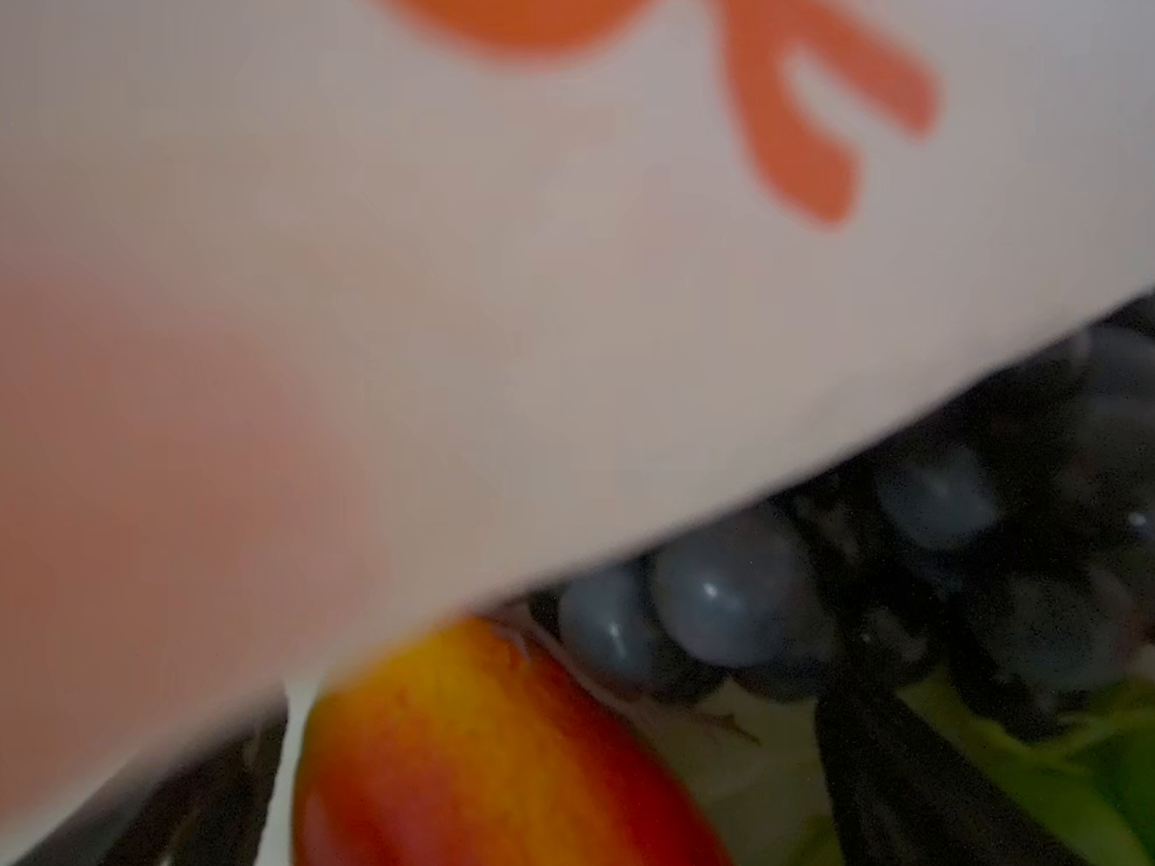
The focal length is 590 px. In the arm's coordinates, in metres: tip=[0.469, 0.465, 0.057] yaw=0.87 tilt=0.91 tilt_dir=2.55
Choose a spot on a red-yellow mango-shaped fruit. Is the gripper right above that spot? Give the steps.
Red-yellow mango-shaped fruit: pixel (492, 790)
Spot straight below the gripper: (555, 702)
Offset right in the image ≈ -0.005 m
Offset up in the image ≈ -0.008 m
Image right, in the arm's axes = (cos(yaw), sin(yaw)) = (cos(0.87), sin(0.87)) = (0.645, 0.764)
Image up, in the arm's axes = (-sin(yaw), cos(yaw)) = (-0.764, 0.645)
Move = offset right × image right + offset up × image up = -0.005 × (0.645, 0.764) + (-0.008) × (-0.764, 0.645) = (0.003, -0.009) m
New position = tip + move = (0.469, 0.465) + (0.003, -0.009) = (0.472, 0.456) m
Distance to move = √(0.003² + (-0.009)²) = 0.009 m
Lined up (within 0.02 m)? 0.009 < 0.02, so yes
